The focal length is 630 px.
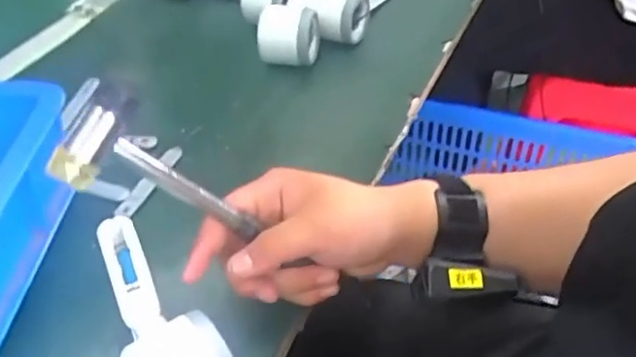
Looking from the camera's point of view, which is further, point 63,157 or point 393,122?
point 393,122

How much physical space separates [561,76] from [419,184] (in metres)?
0.797

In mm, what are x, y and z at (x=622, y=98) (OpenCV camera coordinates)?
(550, -143, 1129)

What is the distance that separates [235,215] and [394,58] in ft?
1.716

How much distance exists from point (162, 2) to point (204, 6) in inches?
1.99

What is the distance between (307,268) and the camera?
0.412 meters

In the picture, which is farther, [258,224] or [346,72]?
[346,72]

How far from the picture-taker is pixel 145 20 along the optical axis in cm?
78.5

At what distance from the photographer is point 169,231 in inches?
19.08

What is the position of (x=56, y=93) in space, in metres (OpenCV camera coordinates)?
(-0.201, -0.065, 0.490)

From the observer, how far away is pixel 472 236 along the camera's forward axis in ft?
1.416

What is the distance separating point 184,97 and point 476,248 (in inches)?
13.86

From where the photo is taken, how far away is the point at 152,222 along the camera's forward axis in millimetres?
496

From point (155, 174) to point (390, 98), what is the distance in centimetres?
56.5

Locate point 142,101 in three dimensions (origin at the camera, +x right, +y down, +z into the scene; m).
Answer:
(-0.178, -0.078, 0.645)

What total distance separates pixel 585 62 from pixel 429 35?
15.55 inches

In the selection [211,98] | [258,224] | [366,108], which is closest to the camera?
[258,224]

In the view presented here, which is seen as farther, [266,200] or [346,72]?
[346,72]

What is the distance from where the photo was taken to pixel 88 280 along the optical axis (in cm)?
45.7

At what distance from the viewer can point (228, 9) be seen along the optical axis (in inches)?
31.54

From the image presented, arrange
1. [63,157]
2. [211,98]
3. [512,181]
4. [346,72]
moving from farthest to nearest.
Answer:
[346,72], [211,98], [512,181], [63,157]

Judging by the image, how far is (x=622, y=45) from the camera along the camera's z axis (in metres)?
1.088

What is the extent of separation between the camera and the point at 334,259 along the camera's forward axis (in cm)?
40.0
